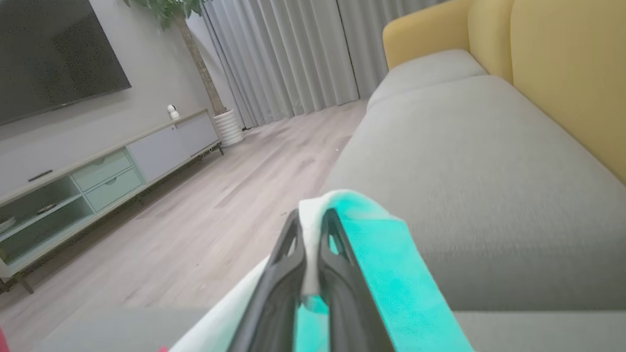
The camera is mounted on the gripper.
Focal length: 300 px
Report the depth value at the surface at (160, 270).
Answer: About 4.5 feet.
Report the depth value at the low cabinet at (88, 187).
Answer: About 6.4 feet.
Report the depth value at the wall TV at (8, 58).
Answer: About 6.2 feet.
